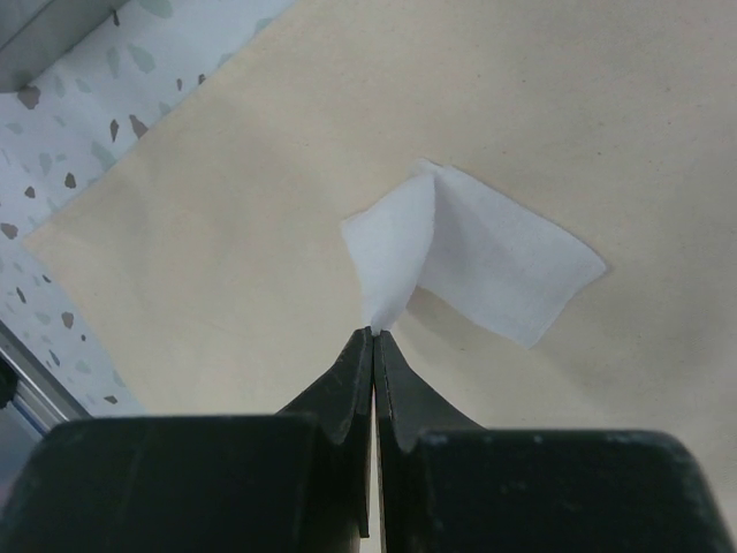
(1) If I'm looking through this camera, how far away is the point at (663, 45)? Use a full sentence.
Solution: The estimated depth of the point at (663, 45) from the camera is 12.1 cm.
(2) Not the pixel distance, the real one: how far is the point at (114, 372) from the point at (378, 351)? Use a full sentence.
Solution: Measured in 3D, the distance from the point at (114, 372) to the point at (378, 351) is 30.0 cm.
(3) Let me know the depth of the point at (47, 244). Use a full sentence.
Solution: The range from the camera to the point at (47, 244) is 29.1 cm.
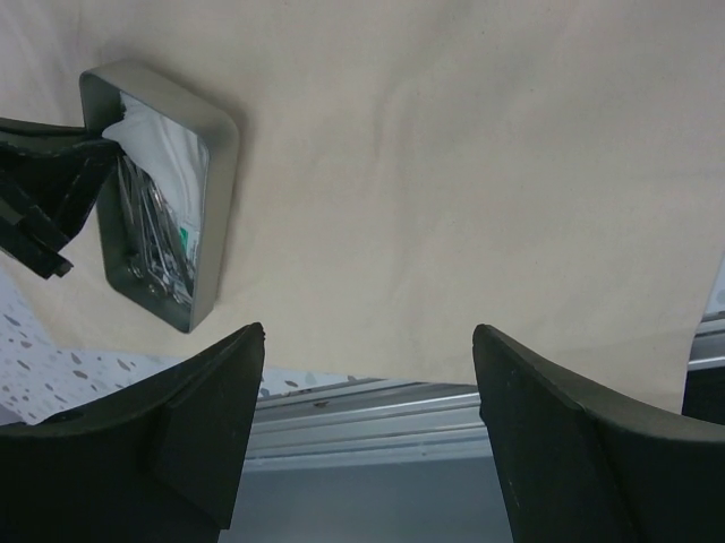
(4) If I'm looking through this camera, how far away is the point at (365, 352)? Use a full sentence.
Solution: The estimated depth of the point at (365, 352) from the camera is 38.4 cm.
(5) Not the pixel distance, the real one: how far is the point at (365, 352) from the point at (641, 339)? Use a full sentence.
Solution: Measured in 3D, the distance from the point at (365, 352) to the point at (641, 339) is 20.8 cm.
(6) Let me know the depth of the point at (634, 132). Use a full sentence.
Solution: The range from the camera to the point at (634, 132) is 22.4 cm.
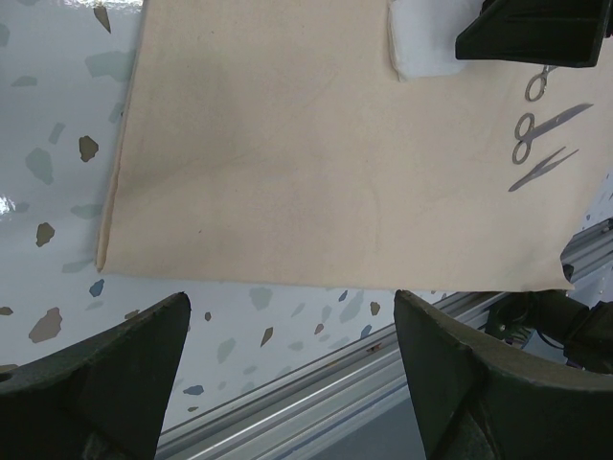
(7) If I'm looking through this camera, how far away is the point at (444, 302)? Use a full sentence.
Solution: The estimated depth of the point at (444, 302) from the camera is 42.7 cm.
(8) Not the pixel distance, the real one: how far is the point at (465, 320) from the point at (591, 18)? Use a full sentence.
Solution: Measured in 3D, the distance from the point at (465, 320) to the point at (591, 18) is 35.0 cm.
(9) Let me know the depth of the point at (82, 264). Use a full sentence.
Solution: The range from the camera to the point at (82, 264) is 20.0 cm.
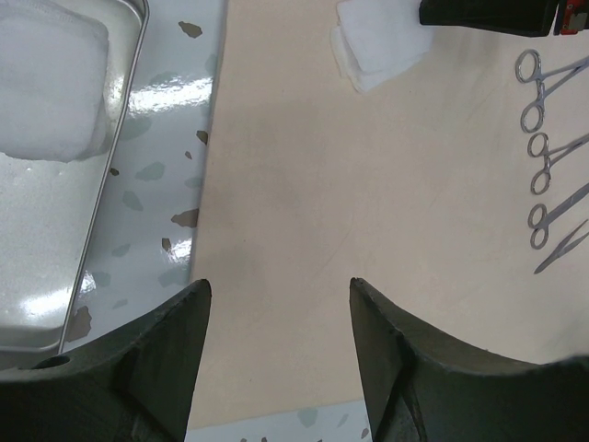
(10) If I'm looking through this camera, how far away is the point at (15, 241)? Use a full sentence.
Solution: The estimated depth of the point at (15, 241) from the camera is 18.6 cm.
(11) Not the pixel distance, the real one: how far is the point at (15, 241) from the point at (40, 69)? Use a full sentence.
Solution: Measured in 3D, the distance from the point at (15, 241) to the point at (40, 69) is 8.8 cm.
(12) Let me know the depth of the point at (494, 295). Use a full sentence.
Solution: The range from the camera to the point at (494, 295) is 37.7 cm.
